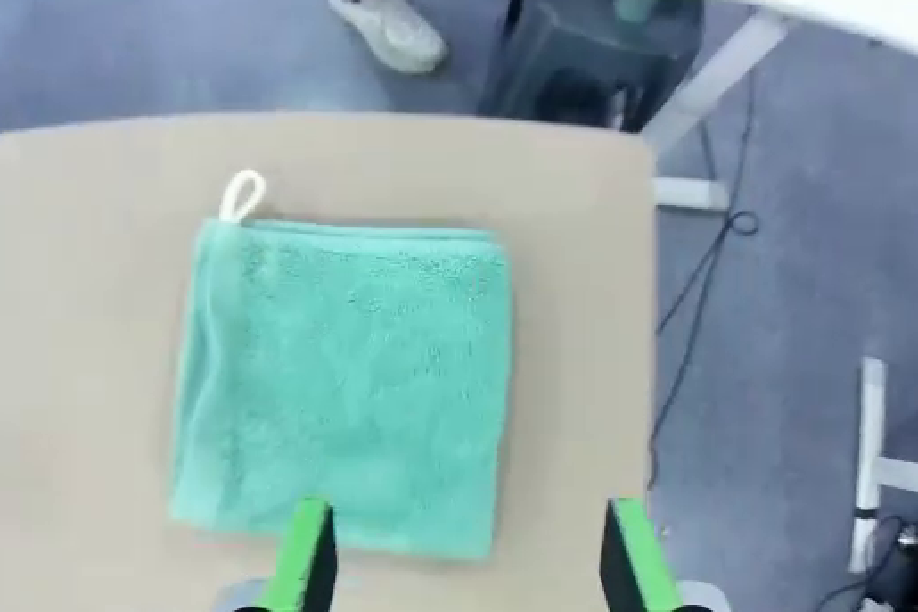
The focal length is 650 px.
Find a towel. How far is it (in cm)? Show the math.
Position in the image: (344, 384)
Endpoints: (184, 345), (508, 384)
Span in pixels = sqrt((508 - 184)^2 + (384 - 345)^2) = 326 px
Real span: about 17.4 cm
Depth = focal length * real span / span in pixels = 650 * 17.4 / 326 = 34.7 cm
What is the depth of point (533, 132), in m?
0.360
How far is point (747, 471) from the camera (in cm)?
127.1
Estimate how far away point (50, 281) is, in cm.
34.5
